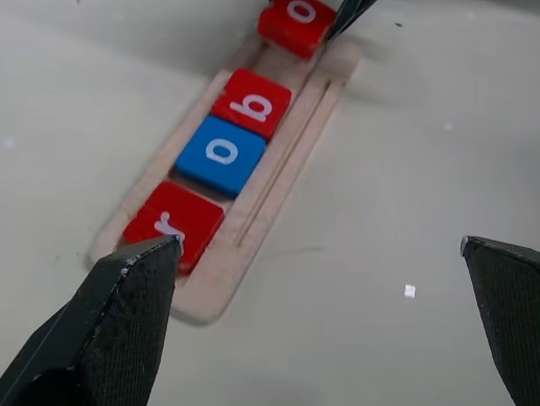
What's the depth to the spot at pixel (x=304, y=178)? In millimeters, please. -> 191mm
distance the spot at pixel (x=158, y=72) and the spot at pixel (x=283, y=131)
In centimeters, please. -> 7.0cm
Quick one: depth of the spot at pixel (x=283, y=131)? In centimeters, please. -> 19.8cm
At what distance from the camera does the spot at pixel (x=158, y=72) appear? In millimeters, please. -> 208mm
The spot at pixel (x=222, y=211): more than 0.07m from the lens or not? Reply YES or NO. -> YES
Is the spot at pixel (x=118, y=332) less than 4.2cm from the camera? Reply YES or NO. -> NO
